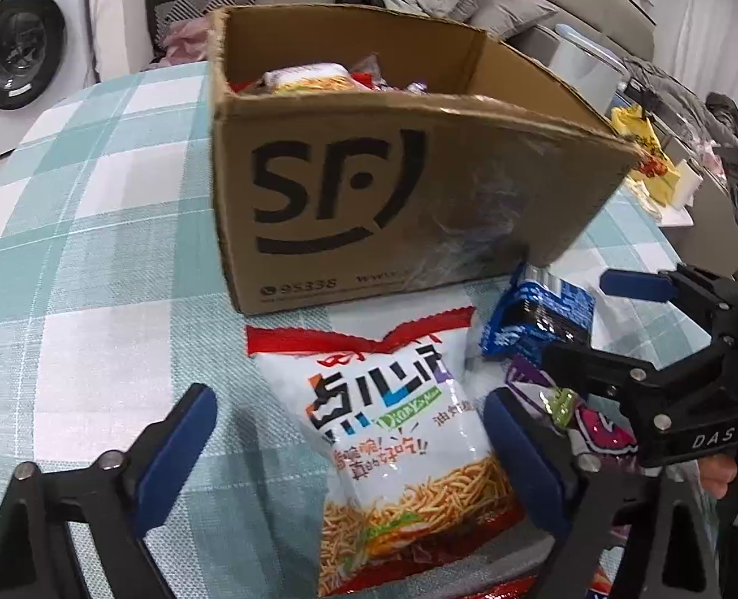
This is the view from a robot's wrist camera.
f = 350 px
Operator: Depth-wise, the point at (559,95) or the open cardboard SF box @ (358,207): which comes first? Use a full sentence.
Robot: Between the point at (559,95) and the open cardboard SF box @ (358,207), the lens is nearest to the open cardboard SF box @ (358,207).
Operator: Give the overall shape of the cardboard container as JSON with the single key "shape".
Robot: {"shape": "rectangular box"}
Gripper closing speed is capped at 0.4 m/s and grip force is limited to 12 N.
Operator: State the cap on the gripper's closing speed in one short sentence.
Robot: The gripper's closing speed is capped at 0.4 m/s.
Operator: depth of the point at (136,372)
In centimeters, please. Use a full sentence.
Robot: The camera depth at the point at (136,372) is 12.6 centimetres.
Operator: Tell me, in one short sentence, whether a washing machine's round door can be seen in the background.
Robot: Yes, a dark round washing machine door is visible in the background.
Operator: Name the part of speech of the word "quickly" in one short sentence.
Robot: The word "quickly" is an adverb.
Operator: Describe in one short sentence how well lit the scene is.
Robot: The scene is brightly and fairly evenly lit.
